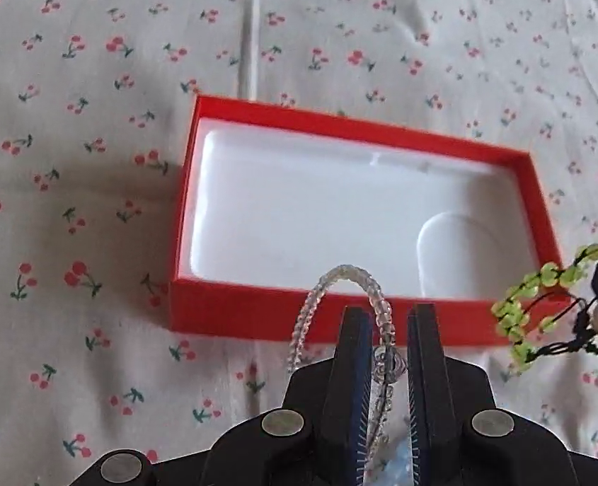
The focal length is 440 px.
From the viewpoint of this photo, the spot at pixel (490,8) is 40 centimeters away.
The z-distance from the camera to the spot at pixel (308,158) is 25 centimeters.
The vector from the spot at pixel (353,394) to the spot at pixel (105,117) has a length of 24 centimeters.
